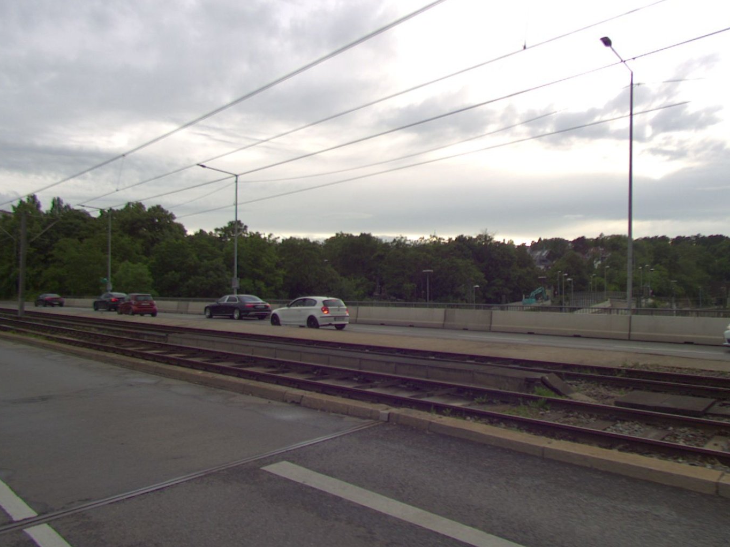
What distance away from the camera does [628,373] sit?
1114 cm

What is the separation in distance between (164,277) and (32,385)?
69890 millimetres

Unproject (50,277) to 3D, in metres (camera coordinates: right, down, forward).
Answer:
(-44.75, 0.61, 80.06)

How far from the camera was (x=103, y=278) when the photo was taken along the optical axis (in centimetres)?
7134

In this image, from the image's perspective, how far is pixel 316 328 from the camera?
22457mm

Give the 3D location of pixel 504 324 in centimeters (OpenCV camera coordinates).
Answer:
(608, 215, 2285)

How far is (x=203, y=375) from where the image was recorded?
10996 mm

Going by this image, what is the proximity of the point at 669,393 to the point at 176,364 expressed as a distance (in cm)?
1160

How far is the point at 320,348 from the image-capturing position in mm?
16887

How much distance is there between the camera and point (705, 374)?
1076cm

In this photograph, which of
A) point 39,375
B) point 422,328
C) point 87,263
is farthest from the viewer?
point 87,263

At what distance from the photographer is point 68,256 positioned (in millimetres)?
81232

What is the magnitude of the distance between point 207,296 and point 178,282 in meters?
5.17

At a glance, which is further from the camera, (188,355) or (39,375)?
(188,355)

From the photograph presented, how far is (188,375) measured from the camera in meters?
11.4

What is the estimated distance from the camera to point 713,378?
10462 millimetres

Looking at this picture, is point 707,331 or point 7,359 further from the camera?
point 707,331

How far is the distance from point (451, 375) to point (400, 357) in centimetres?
493

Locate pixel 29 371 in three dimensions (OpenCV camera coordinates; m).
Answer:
(-7.14, 2.04, 11.98)

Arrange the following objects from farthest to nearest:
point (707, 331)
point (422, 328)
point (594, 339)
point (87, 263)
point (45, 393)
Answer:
point (87, 263) → point (422, 328) → point (594, 339) → point (707, 331) → point (45, 393)

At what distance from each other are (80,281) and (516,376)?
244 ft

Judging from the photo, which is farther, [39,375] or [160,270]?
[160,270]

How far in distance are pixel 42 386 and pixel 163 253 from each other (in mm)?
70616
